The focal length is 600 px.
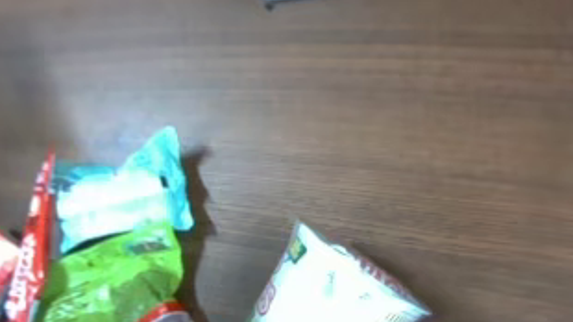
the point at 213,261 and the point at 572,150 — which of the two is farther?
the point at 213,261

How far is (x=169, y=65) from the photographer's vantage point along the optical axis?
521 mm

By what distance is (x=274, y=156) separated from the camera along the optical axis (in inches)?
18.00

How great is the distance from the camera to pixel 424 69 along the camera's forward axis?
44.1 centimetres

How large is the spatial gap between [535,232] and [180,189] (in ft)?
0.81

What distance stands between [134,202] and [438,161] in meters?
0.22

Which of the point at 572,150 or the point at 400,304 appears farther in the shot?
the point at 572,150

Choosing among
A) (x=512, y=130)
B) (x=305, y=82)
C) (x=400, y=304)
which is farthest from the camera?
(x=305, y=82)

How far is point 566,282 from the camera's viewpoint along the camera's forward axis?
36.3cm

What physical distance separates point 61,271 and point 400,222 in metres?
0.26

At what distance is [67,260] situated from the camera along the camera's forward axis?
461 millimetres

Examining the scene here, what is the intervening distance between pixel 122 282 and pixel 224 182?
10.7 centimetres

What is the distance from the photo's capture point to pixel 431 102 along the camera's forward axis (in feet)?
1.41

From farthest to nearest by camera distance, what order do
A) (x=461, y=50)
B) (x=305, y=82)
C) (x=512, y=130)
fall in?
(x=305, y=82), (x=461, y=50), (x=512, y=130)

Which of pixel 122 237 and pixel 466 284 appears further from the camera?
pixel 122 237

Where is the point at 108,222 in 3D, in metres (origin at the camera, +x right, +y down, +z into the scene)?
(-0.133, 0.046, 0.445)

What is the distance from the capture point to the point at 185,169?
1.572 ft

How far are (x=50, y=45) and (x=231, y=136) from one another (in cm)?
23.1

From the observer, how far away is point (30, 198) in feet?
1.71

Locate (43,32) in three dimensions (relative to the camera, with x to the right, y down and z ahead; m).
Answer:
(-0.240, -0.127, 0.588)

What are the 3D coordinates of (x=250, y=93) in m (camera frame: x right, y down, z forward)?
(-0.029, -0.054, 0.484)

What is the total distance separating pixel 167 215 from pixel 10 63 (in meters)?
0.28

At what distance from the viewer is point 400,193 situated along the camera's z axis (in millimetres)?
416
